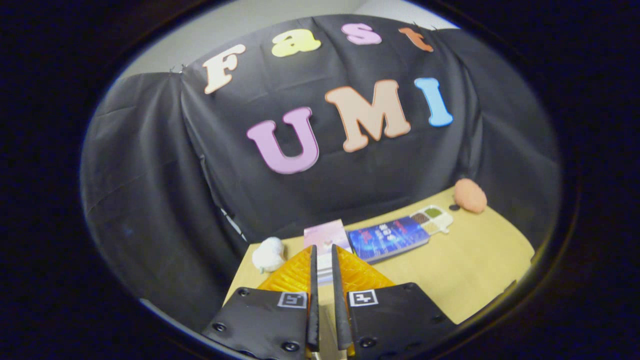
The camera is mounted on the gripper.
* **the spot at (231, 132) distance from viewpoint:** 0.662 metres
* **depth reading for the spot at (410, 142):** 0.689 metres
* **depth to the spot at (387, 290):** 0.066 metres
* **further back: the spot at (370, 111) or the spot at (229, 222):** The spot at (229, 222)
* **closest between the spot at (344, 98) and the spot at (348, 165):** The spot at (344, 98)
